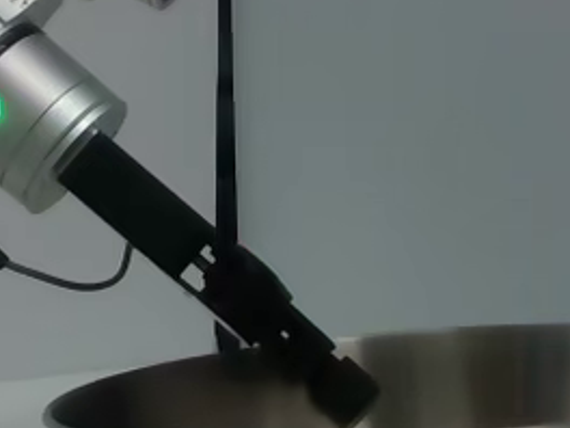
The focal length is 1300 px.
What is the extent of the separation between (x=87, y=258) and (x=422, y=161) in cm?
26.4

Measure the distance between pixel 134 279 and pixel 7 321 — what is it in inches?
4.11

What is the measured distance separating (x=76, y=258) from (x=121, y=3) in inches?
7.23

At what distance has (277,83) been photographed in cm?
93.4

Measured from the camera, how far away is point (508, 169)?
77.6cm

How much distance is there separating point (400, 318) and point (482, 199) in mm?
108

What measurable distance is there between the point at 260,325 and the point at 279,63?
0.472 m

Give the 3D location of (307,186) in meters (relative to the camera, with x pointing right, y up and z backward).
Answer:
(0.016, 0.019, -0.915)

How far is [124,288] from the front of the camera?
96.2 centimetres

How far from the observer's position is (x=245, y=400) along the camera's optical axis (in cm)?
48.9

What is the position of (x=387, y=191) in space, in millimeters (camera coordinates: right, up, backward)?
(67, 15, -854)

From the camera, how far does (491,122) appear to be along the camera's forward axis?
0.783 metres

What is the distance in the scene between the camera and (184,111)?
0.970 metres

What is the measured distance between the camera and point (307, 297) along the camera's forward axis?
3.037ft

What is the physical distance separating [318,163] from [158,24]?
0.522 ft

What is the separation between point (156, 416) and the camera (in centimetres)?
46.1

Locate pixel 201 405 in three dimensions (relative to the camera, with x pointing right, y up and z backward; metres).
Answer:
(-0.031, -0.071, -0.478)

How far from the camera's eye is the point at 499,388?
49.8 centimetres
